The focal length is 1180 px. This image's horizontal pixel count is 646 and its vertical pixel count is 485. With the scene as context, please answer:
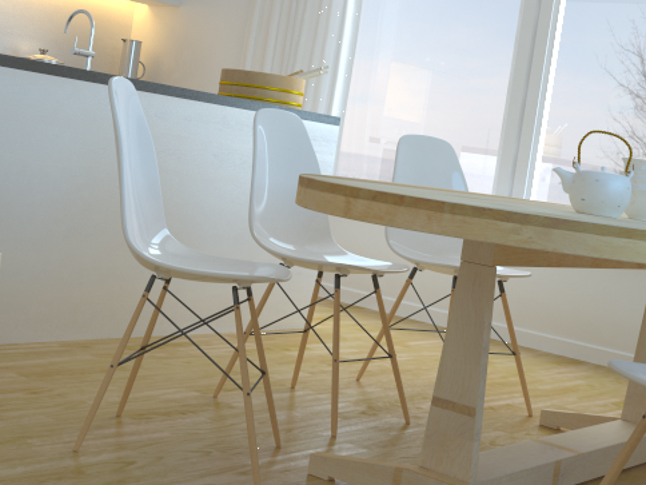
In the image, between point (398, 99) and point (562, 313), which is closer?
point (562, 313)

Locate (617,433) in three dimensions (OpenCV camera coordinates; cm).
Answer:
(85, 55, 361)

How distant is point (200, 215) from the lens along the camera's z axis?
460 centimetres

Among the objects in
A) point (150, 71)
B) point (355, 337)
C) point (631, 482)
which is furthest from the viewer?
point (150, 71)

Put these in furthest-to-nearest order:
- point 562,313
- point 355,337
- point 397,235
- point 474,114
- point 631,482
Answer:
point 474,114 > point 562,313 > point 355,337 > point 397,235 > point 631,482

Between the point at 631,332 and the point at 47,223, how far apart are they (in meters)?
2.88

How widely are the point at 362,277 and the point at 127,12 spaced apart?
2.39 meters

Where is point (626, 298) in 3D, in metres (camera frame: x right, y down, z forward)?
(1.37, 0.25, 5.61)

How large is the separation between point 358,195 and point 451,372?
1.94ft

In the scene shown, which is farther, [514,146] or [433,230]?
[514,146]

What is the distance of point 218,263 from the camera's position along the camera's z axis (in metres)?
3.08

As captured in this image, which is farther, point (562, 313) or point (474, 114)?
point (474, 114)

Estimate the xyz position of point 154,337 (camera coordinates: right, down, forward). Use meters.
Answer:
(-0.64, 0.36, 4.47)

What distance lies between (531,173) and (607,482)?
3.78m

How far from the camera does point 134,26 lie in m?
7.41

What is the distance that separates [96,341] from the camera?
4.20 meters

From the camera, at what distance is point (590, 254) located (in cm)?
236

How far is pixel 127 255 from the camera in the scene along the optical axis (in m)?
4.30

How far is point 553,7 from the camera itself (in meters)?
5.89

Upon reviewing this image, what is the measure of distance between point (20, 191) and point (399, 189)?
1590mm

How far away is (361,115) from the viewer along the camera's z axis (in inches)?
258

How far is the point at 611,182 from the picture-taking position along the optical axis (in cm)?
298

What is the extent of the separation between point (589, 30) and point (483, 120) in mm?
684
